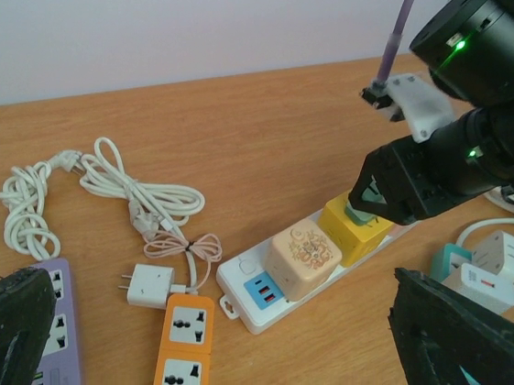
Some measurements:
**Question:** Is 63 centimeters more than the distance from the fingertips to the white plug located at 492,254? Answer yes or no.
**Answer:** yes

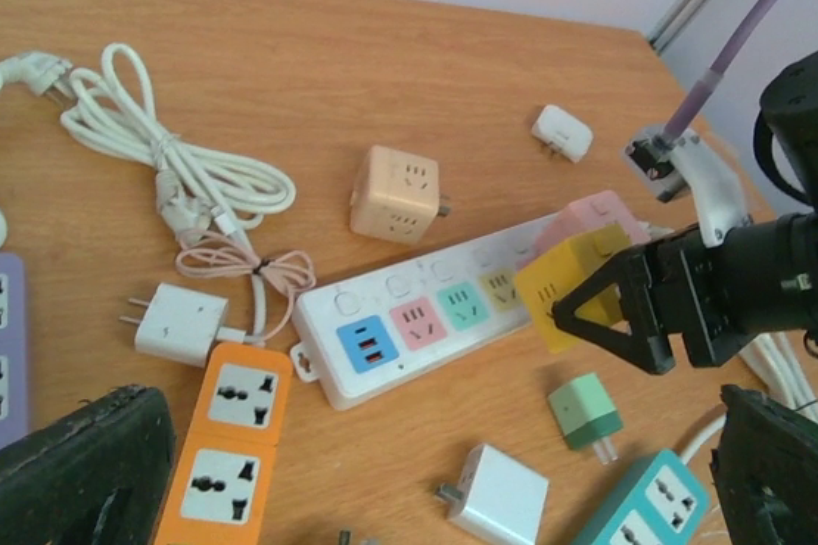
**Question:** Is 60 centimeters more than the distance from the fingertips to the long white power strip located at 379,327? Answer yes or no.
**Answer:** yes

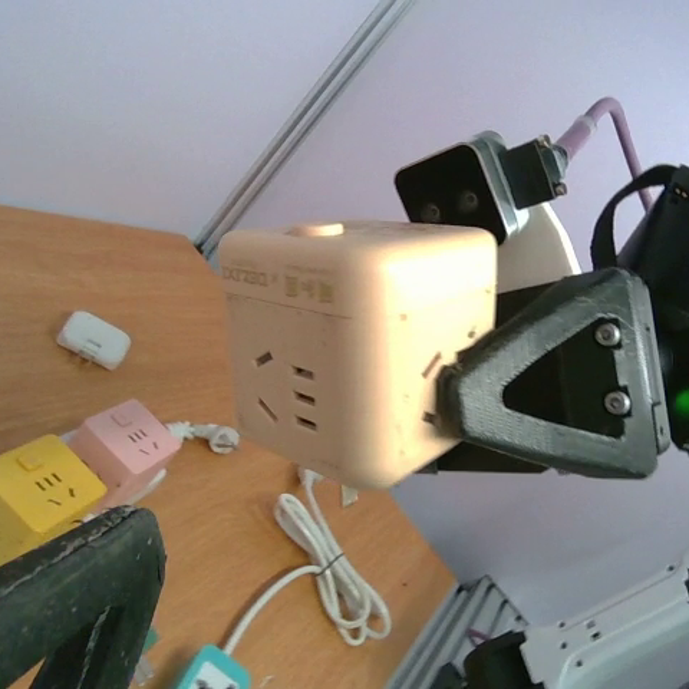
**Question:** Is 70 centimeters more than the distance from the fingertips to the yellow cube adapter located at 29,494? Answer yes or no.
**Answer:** yes

